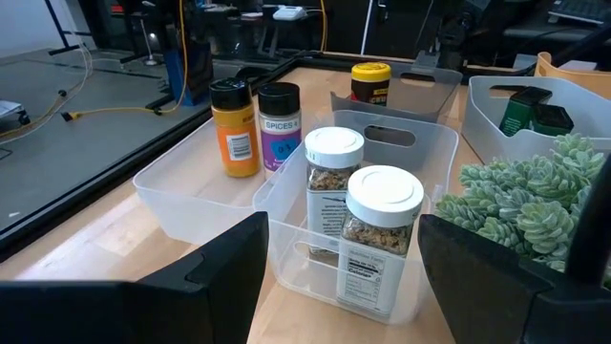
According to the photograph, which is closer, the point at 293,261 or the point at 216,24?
the point at 293,261

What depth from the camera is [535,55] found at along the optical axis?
858 millimetres

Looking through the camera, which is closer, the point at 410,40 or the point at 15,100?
the point at 410,40

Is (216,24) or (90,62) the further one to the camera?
(90,62)

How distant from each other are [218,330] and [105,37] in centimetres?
485.4

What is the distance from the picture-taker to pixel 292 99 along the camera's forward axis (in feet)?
1.045

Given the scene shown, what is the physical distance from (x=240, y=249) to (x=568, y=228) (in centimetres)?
14.1

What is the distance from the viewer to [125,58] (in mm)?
3577

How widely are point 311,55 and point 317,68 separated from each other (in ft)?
0.186

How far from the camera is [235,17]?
2.089 meters

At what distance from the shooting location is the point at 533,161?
0.589ft

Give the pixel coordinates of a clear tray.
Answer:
(285, 249)

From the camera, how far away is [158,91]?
10.176ft

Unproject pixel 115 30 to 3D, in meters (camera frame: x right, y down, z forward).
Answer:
(-2.365, -1.777, 3.739)

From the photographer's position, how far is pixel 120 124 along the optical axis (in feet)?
8.204

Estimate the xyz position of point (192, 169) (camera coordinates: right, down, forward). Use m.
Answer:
(-0.150, -0.008, 0.398)

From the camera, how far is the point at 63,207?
1.075 ft

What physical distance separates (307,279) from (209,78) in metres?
3.175
